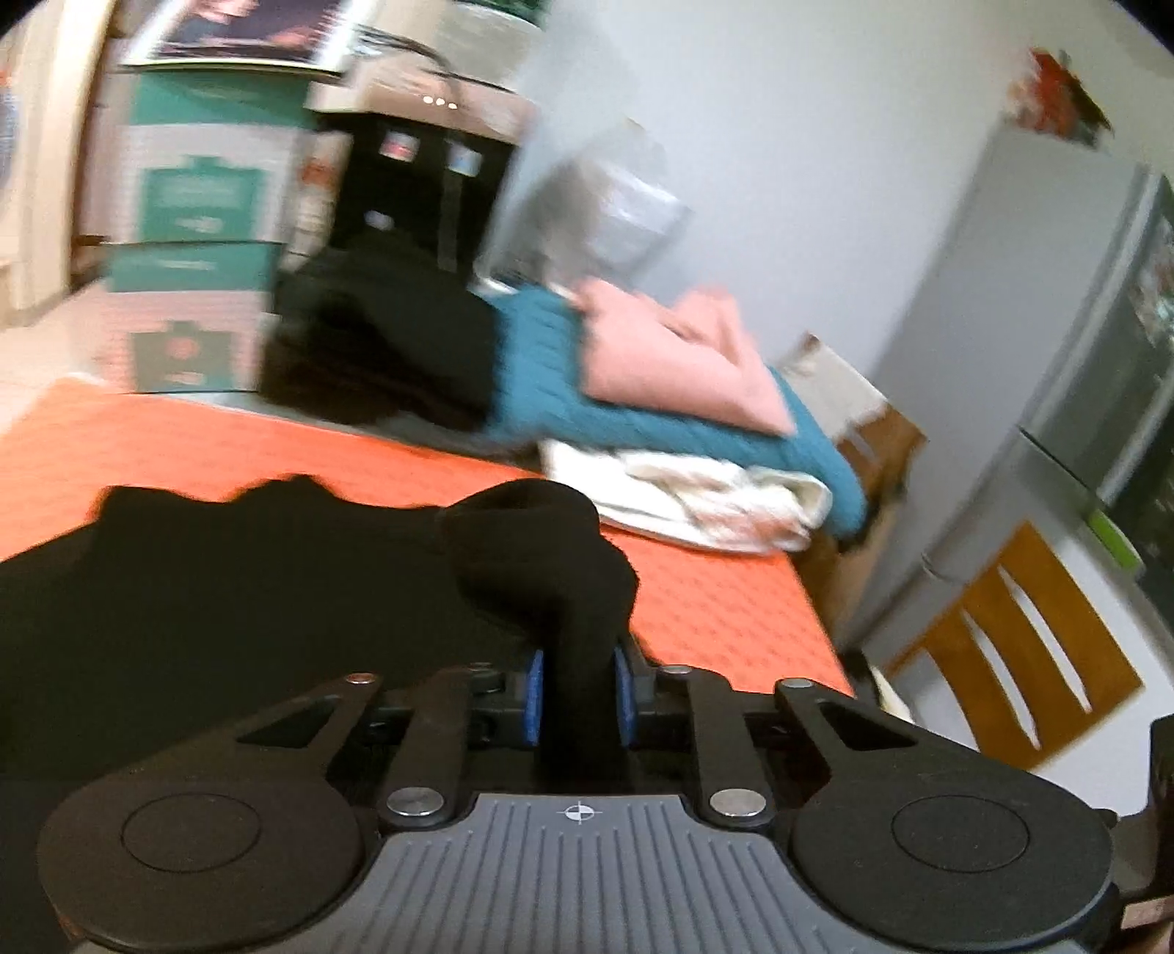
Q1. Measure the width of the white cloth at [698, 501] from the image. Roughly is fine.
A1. 77 mm.

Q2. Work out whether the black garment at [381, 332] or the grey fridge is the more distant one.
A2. The grey fridge.

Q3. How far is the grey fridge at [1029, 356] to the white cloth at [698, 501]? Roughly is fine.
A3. 964 mm.

